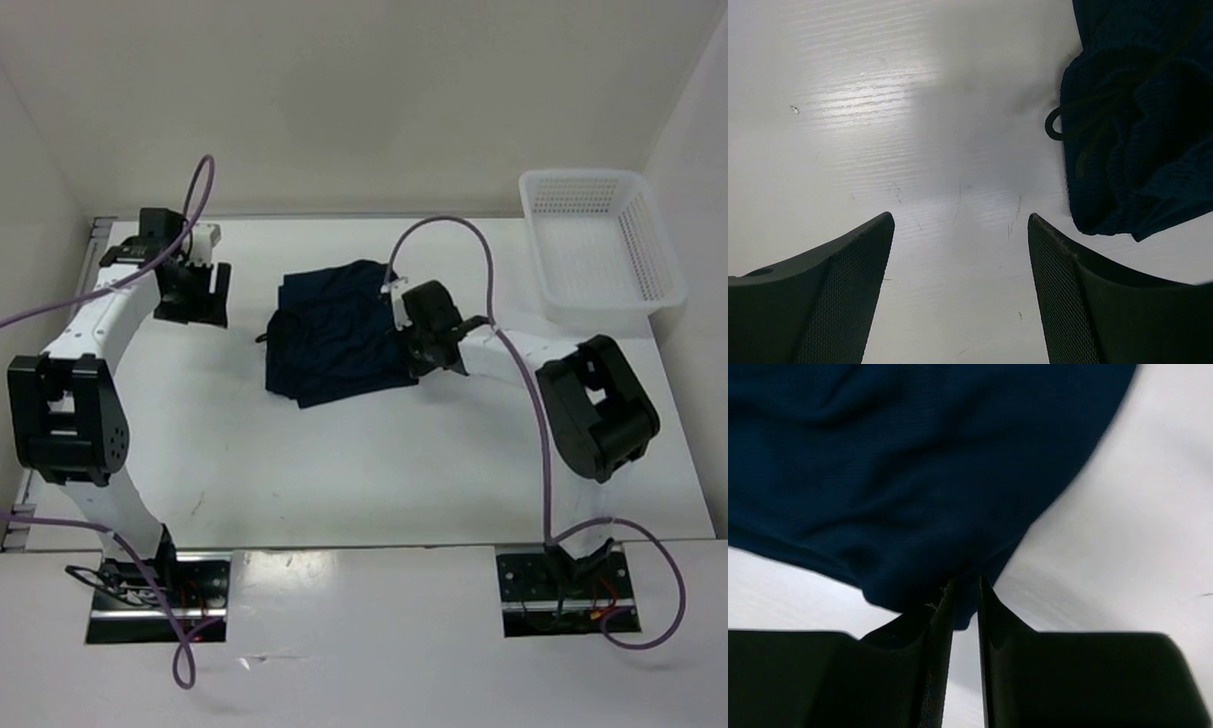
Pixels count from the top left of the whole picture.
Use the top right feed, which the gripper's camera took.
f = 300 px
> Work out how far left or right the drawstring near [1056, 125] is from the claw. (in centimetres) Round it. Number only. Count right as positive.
+7
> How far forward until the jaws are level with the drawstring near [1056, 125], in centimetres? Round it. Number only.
11
